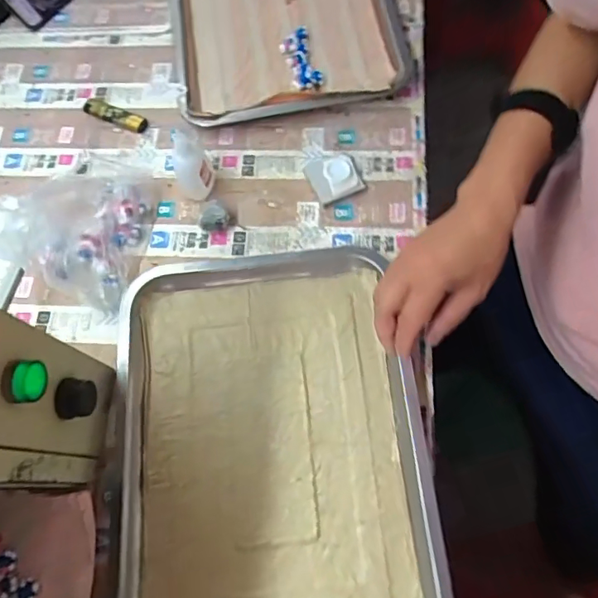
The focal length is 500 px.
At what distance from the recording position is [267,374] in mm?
461

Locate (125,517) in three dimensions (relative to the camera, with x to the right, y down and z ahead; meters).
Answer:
(-0.148, 0.186, 0.424)

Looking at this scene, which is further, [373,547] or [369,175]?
[369,175]

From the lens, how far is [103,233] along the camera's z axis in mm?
489

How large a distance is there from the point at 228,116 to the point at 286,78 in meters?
0.085

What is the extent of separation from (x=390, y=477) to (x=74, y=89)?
1.765 feet

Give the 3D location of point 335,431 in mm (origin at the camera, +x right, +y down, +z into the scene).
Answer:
(31, 115, 435)

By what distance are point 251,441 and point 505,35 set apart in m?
1.300

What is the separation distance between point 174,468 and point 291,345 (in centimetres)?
14.9

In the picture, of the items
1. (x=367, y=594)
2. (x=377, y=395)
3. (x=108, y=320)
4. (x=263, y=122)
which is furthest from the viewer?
(x=263, y=122)

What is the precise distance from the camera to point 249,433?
1.442 ft

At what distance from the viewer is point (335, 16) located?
583mm

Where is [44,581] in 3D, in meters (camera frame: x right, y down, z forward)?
(-0.203, 0.226, 0.397)

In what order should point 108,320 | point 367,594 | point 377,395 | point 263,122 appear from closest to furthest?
point 367,594 < point 377,395 < point 108,320 < point 263,122

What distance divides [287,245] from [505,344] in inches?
15.37

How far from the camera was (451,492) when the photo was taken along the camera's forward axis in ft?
2.481

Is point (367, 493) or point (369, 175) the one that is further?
point (369, 175)

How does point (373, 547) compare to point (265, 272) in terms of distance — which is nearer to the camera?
point (373, 547)

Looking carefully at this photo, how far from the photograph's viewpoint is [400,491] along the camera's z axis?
1.361 ft

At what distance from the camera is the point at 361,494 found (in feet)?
1.370

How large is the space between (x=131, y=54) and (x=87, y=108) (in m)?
0.086

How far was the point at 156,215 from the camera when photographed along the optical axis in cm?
52.9

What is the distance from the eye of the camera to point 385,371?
451 millimetres
